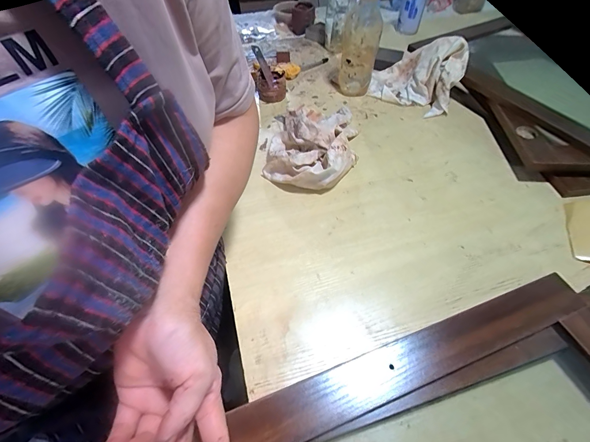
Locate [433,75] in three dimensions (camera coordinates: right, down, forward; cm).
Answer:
(29.2, -30.8, 62.8)

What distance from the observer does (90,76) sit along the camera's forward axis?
157mm

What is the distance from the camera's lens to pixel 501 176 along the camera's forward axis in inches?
20.29

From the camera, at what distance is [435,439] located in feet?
0.951

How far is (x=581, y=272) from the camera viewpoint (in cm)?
40.6

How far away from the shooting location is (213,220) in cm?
28.3

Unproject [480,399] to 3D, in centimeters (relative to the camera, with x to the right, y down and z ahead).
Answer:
(19.4, 18.7, 31.1)

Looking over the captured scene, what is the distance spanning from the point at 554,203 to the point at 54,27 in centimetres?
61.8

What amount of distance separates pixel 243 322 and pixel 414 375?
0.197 meters

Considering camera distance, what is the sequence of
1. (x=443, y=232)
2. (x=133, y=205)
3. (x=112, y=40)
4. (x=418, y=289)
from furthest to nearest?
(x=443, y=232) > (x=418, y=289) > (x=133, y=205) > (x=112, y=40)

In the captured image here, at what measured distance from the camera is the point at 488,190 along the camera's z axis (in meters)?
0.495

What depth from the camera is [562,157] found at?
460 mm

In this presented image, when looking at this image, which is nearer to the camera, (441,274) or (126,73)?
(126,73)

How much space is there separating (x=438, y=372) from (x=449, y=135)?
459 millimetres

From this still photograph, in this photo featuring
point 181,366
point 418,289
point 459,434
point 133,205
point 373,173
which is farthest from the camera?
point 373,173

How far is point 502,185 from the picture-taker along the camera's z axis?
1.647 ft

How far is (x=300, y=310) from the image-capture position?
38.0 centimetres

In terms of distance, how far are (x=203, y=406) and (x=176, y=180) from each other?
185mm

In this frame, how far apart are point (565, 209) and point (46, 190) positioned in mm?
627

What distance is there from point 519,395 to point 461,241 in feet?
0.638

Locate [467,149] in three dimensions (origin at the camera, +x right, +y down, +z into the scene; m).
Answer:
(0.324, -0.134, 0.556)

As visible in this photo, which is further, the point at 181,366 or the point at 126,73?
the point at 181,366

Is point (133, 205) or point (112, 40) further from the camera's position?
point (133, 205)
